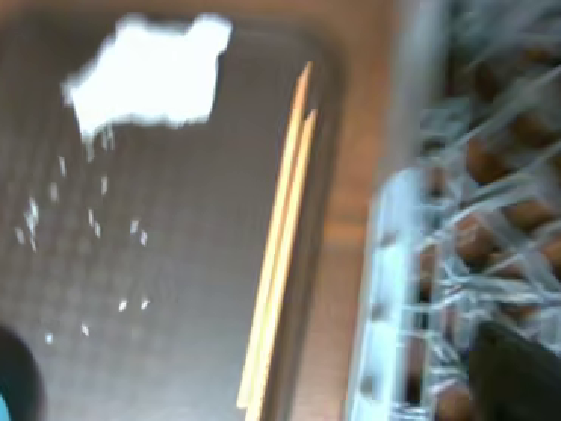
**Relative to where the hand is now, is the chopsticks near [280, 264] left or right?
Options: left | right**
right

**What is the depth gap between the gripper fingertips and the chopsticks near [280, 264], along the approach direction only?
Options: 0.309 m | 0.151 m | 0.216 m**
0.216 m

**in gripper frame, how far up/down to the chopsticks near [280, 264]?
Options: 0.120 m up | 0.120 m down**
0.120 m down

